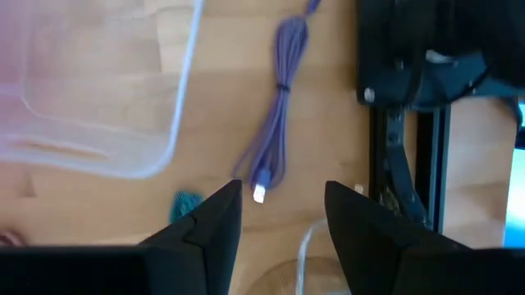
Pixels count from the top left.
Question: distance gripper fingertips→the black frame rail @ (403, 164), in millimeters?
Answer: Around 182 millimeters, I'd say.

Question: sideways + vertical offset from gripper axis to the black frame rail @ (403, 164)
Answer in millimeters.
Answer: It's 120 millimeters to the right and 46 millimeters down in the gripper's frame.

